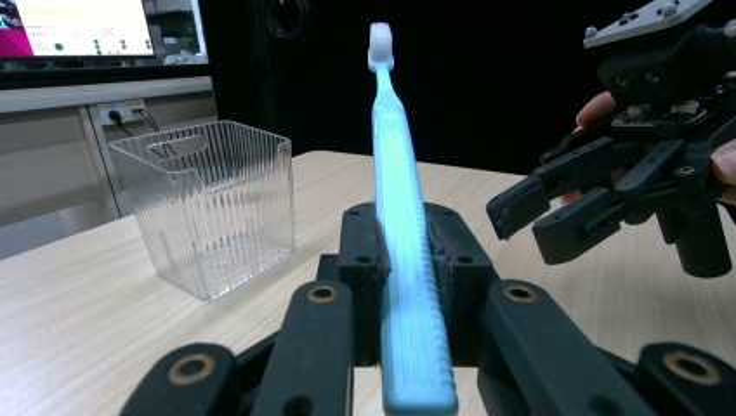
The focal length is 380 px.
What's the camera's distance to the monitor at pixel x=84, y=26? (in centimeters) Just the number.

148.9

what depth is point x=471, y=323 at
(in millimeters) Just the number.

67

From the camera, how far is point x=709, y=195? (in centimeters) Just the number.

16.3

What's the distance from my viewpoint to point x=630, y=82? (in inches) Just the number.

8.0

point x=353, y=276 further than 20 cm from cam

no

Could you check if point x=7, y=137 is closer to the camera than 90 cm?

no

